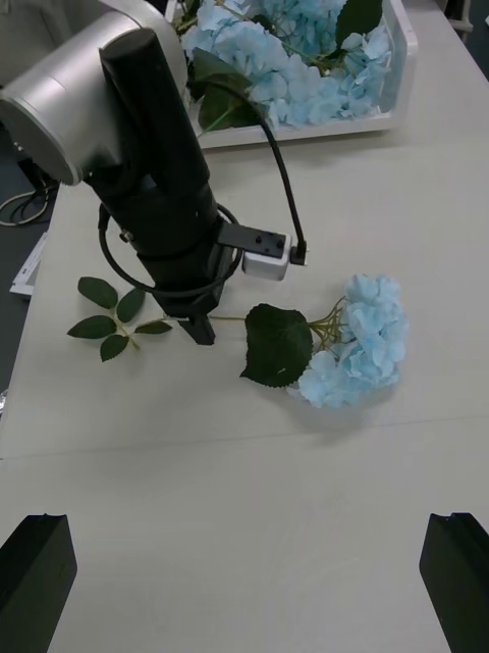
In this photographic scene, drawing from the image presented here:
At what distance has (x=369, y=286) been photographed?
40.3 cm

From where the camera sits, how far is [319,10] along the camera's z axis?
60.9 cm

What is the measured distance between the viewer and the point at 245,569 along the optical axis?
358 millimetres

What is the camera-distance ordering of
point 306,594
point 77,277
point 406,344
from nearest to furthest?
1. point 306,594
2. point 406,344
3. point 77,277

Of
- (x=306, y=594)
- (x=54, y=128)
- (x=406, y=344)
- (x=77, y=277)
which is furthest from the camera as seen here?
(x=77, y=277)

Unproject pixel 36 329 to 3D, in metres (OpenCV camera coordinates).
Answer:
(-0.267, 0.002, 0.524)

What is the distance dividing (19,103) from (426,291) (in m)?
0.438

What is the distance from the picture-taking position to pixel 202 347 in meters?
0.477

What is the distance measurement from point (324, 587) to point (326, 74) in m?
0.654

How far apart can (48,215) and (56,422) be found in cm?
158.6

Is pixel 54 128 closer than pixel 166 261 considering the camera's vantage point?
Yes

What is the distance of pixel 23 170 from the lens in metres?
1.741

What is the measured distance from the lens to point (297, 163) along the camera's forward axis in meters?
0.618

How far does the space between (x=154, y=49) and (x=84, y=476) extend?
38.7 centimetres

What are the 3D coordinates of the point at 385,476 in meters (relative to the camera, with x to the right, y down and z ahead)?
(0.140, 0.143, 0.381)

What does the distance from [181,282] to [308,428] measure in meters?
0.196

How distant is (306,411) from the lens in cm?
42.3

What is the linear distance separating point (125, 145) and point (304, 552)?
0.366m

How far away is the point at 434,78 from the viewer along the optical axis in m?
0.682

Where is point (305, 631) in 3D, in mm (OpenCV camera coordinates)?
(55, 253, 330)

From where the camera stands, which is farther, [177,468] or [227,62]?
[227,62]

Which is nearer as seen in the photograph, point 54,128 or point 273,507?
point 54,128

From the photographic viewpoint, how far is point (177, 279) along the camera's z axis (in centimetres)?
37.8
